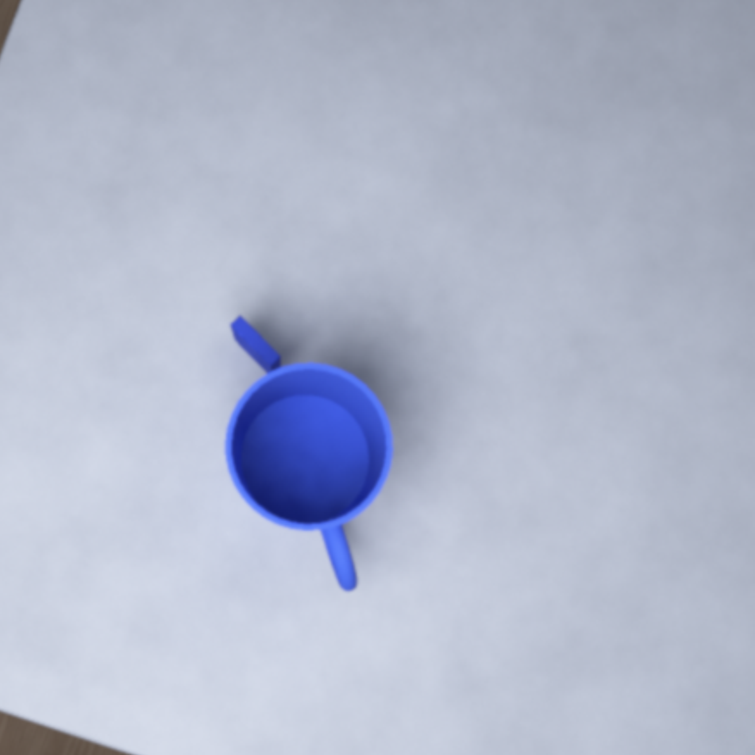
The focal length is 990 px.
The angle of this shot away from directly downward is 10°.
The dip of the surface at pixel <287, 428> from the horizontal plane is 0°.
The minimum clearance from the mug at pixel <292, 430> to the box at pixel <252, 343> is 12 millimeters.
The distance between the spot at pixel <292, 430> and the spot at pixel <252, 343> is 70 millimeters.
